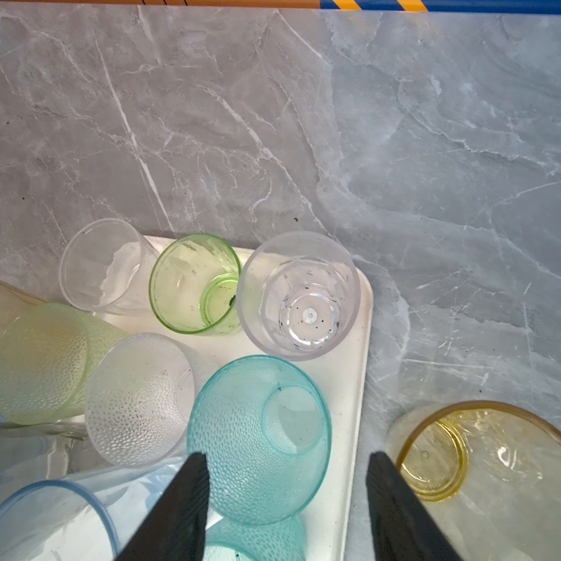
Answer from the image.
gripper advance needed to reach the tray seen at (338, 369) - 16.1 centimeters
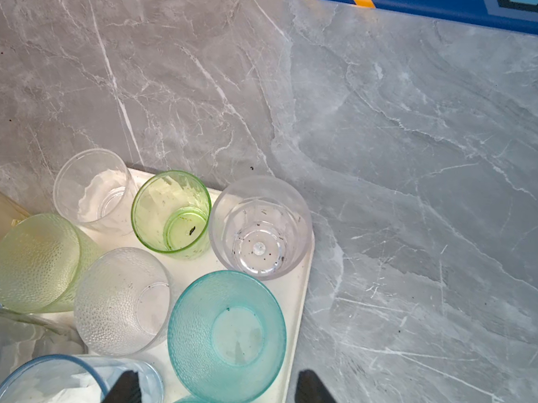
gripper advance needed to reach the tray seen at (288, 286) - 19.2 centimeters
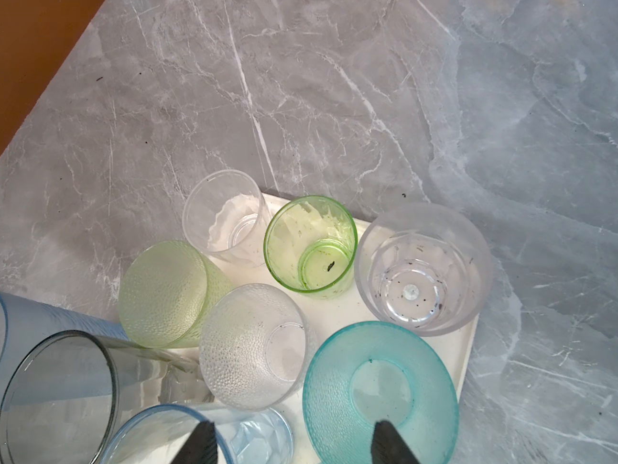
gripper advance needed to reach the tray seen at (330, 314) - 18.4 centimeters
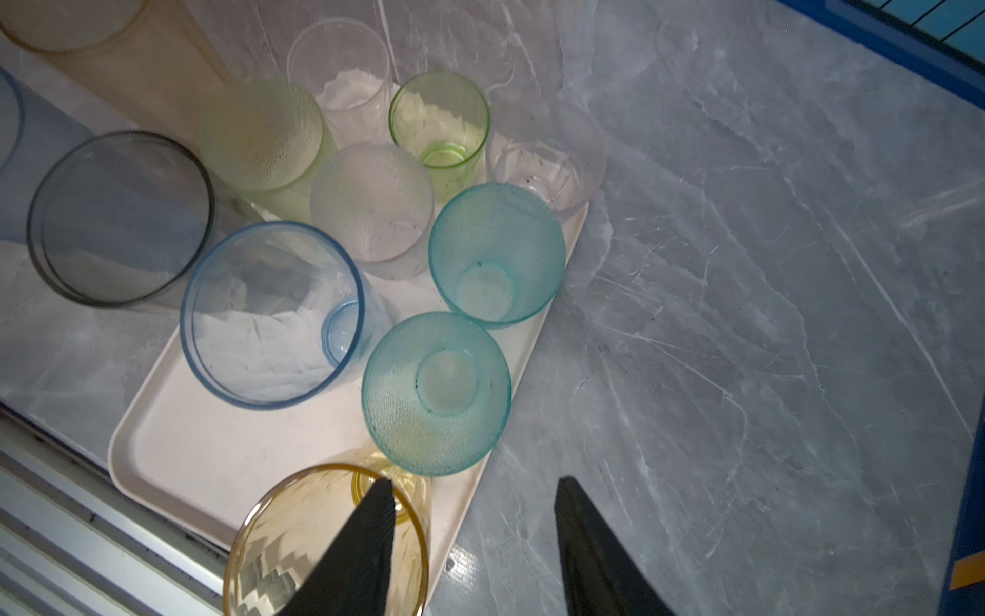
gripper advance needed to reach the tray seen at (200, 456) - 13.3 centimeters
